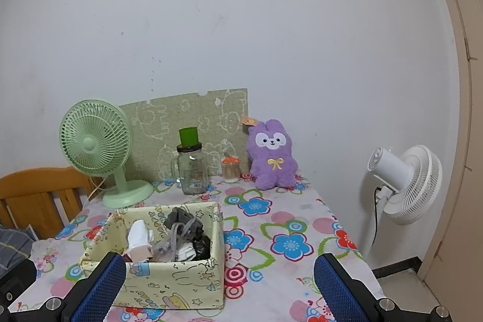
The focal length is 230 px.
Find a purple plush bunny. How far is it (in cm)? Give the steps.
Position in the image: (271, 155)
Edge pixels: (249, 158), (292, 152)
Size in pixels = √((292 − 249)² + (158 − 152)²) = 43 px
Actual size ≈ 12.6 cm
Distance from the camera = focal length × actual size / size in pixels = 230 × 12.6 / 43 = 67.4 cm
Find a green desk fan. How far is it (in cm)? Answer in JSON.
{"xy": [95, 150], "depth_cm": 51.8}
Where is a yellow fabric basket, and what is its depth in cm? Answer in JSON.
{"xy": [176, 288], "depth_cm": 27.5}
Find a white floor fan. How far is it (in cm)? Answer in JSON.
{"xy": [404, 188], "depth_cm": 57.4}
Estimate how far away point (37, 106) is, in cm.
66.4
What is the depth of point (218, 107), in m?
0.696
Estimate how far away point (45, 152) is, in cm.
74.2
